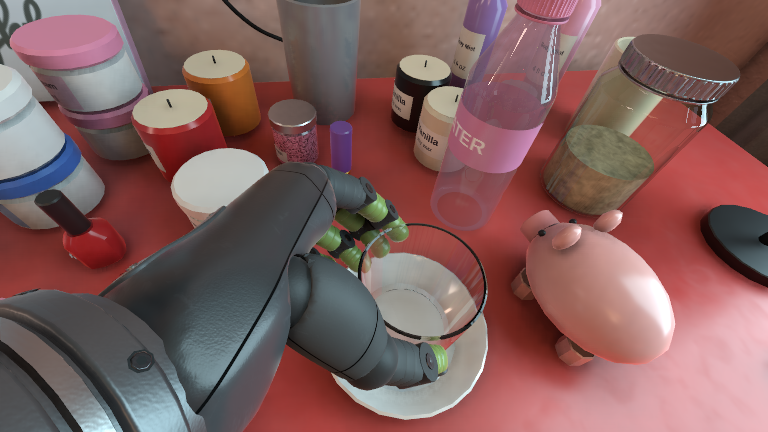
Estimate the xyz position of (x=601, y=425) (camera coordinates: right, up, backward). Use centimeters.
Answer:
(14.7, -14.2, -22.4)

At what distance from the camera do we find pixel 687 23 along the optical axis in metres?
0.599

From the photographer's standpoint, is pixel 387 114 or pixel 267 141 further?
pixel 387 114

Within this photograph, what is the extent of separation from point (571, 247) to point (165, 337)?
0.780 feet

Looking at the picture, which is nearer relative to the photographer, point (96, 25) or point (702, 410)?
point (702, 410)

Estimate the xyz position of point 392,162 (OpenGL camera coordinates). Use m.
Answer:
(0.010, 0.060, -0.370)

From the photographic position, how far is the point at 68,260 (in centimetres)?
26.3

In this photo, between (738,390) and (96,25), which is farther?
(96,25)

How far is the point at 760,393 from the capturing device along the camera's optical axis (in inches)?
9.72

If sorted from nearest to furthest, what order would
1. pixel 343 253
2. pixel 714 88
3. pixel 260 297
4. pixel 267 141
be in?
pixel 260 297 → pixel 343 253 → pixel 714 88 → pixel 267 141

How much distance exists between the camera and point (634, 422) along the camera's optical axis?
227 millimetres

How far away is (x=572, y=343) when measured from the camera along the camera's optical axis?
23.7 centimetres

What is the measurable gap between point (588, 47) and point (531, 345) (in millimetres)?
581

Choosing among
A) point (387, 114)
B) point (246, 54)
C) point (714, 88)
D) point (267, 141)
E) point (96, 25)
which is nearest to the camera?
point (714, 88)

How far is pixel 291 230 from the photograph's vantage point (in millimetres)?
102

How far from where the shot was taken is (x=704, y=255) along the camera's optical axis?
32.6cm

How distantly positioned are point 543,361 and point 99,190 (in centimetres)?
40.1

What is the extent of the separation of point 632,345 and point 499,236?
0.448ft

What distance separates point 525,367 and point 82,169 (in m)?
0.390

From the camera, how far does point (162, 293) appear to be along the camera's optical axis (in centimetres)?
6.9

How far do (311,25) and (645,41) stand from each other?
285 millimetres

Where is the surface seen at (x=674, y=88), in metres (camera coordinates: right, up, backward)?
(0.212, 0.093, -0.241)

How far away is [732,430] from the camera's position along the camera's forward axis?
9.02 inches
